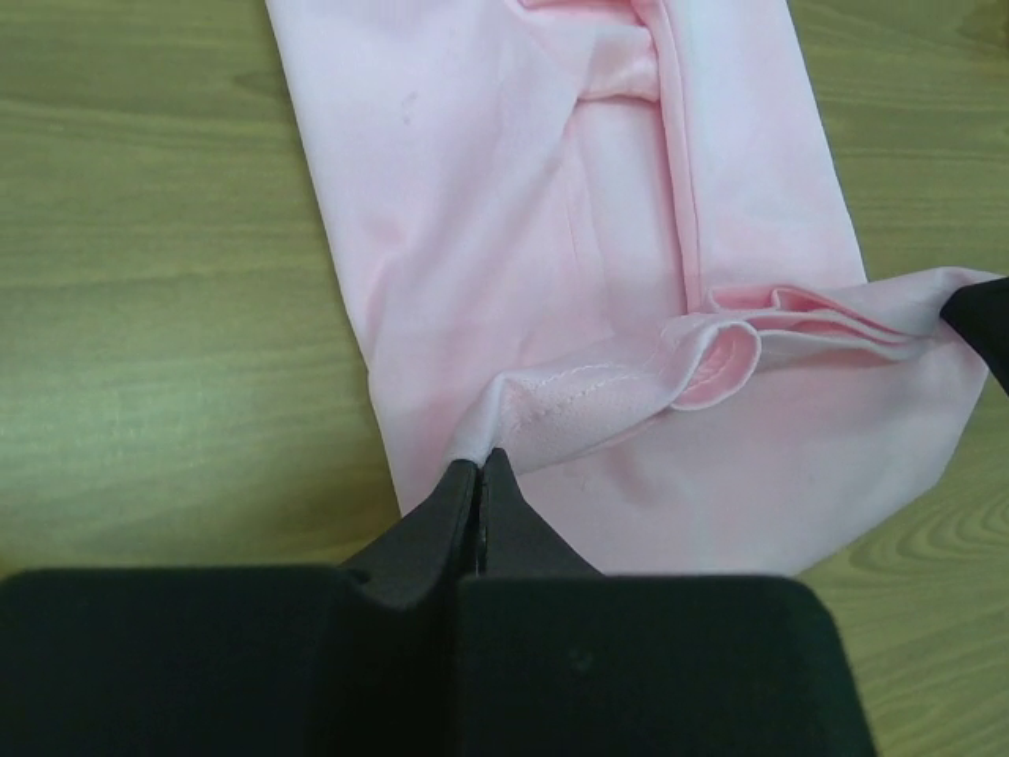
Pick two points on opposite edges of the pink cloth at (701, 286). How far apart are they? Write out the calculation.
Actual size ≈ 22.5 cm
Edge pixels: (342, 286), (959, 286)
Apparent size = 959 - 342 = 617 px
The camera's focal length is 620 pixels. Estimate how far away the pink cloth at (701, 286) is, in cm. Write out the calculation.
Distance from the camera = focal length * actual size / apparent size = 620 * 22.5 / 617 = 22.6 cm
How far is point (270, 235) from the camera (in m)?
0.207
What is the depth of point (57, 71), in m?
0.191
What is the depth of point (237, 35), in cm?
21.1
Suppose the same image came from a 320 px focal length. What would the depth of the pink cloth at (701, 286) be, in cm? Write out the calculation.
Distance from the camera = focal length * actual size / apparent size = 320 * 22.5 / 617 = 11.7 cm
